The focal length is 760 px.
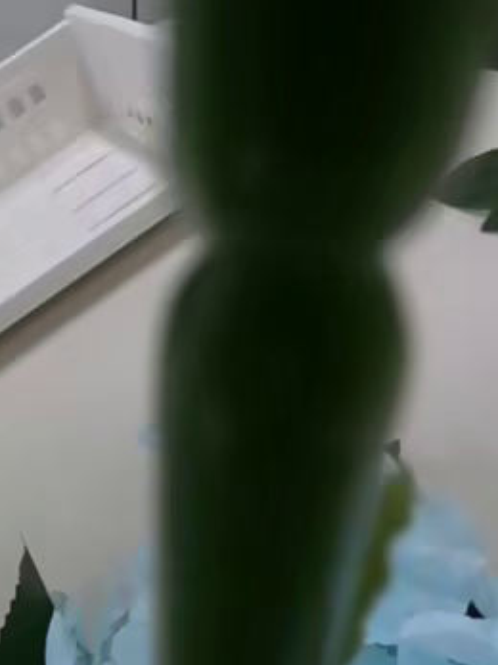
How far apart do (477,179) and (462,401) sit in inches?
7.07

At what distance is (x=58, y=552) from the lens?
41.7cm

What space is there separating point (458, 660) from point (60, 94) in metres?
0.696

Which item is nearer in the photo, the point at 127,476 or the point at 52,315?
the point at 127,476

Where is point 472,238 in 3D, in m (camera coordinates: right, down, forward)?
(0.135, -0.057, 0.484)

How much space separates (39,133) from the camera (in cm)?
77.8

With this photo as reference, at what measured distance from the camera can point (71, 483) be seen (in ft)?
1.481

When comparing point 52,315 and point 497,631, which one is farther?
point 52,315

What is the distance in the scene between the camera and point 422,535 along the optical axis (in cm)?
27.2

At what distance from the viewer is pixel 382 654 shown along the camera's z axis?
0.243 meters

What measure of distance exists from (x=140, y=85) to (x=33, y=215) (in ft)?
0.526

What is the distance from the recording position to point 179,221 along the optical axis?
61.1 centimetres

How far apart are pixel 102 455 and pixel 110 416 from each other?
0.031m

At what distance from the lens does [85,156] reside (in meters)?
0.760

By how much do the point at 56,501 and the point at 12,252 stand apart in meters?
0.311

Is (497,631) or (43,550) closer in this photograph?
(497,631)

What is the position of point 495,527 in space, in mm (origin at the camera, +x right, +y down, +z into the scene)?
(108, 87, 344)

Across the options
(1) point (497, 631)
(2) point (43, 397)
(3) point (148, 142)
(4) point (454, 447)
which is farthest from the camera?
(3) point (148, 142)

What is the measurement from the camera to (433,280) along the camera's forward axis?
46.9 centimetres

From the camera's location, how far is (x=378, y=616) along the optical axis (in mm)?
248

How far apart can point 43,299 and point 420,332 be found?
11.31 inches

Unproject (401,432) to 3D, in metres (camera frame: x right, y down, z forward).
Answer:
(0.077, 0.052, 0.398)

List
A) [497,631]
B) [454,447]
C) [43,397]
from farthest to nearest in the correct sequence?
[43,397] > [454,447] > [497,631]
